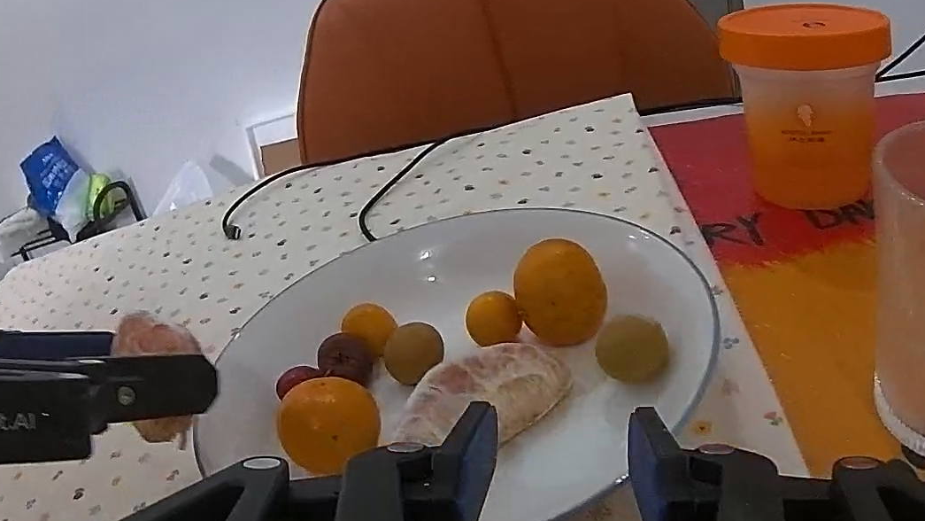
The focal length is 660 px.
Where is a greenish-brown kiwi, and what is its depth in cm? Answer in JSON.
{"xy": [633, 349], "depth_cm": 24.2}
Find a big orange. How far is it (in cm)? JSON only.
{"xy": [558, 292], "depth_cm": 26.8}
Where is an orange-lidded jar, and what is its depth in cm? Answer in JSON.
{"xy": [805, 101], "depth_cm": 33.6}
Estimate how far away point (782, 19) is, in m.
0.345
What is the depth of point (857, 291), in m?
0.296
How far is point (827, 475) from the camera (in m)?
0.209
